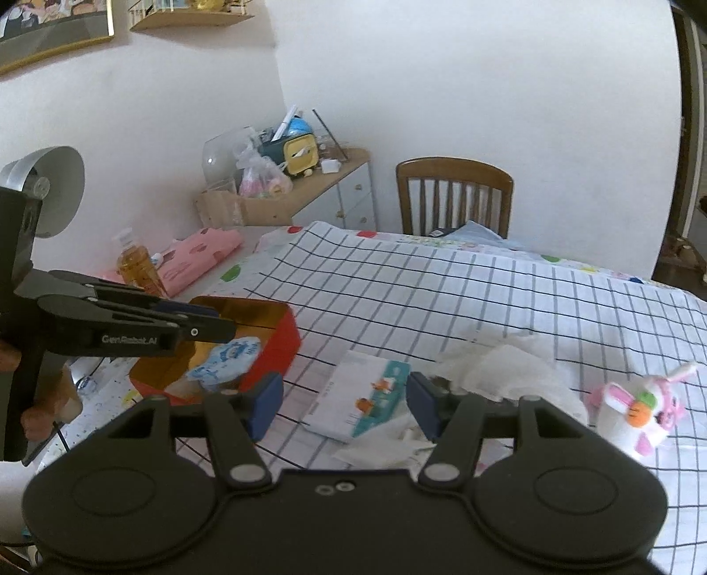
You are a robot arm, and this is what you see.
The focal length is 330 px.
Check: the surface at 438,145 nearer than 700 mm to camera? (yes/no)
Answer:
No
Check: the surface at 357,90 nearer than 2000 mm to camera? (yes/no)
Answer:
Yes
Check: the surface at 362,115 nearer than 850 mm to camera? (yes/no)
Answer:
No
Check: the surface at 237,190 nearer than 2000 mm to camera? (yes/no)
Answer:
Yes
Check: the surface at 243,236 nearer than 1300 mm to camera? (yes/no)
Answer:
Yes
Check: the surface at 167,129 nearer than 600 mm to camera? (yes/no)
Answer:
No
